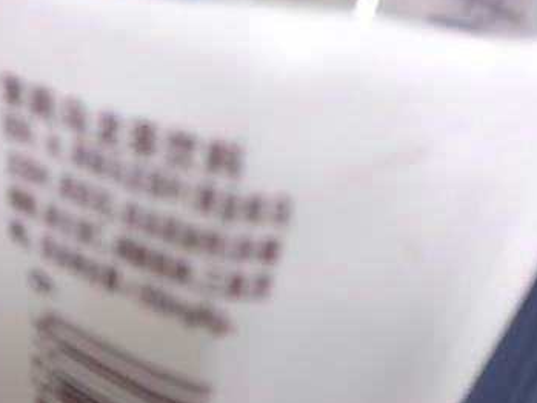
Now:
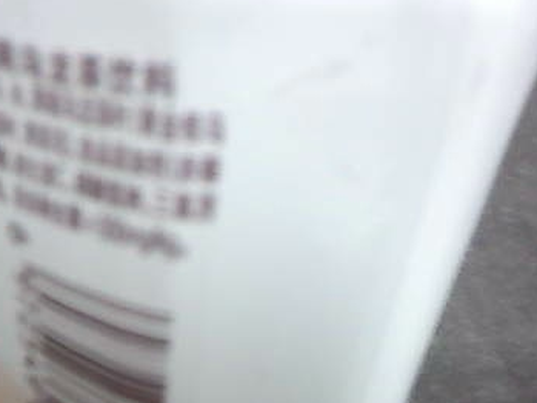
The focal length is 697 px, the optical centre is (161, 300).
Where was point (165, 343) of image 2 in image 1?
moved
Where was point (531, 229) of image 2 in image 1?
hidden
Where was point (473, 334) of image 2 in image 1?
hidden
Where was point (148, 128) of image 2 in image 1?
moved
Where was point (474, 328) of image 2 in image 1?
hidden
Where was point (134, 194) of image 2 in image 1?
moved
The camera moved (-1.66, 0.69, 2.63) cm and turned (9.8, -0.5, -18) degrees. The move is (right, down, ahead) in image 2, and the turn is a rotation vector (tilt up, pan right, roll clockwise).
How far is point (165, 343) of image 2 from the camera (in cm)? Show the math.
In image 1: it moved, so can't triangulate
Depth by eye ≈ 5.9 cm
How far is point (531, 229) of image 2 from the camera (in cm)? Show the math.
In image 1: hidden, so can't triangulate
Depth by eye ≈ 37.6 cm
